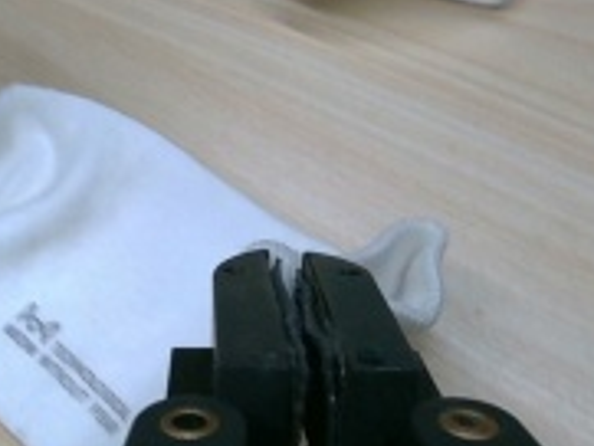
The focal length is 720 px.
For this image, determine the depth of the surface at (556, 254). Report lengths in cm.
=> 16.9 cm
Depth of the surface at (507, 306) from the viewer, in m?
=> 0.163 m
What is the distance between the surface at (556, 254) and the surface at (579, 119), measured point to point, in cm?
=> 4.2 cm
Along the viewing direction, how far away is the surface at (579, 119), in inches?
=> 7.5 in
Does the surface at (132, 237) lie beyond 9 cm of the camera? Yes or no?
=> yes
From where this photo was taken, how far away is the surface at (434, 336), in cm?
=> 16.0 cm
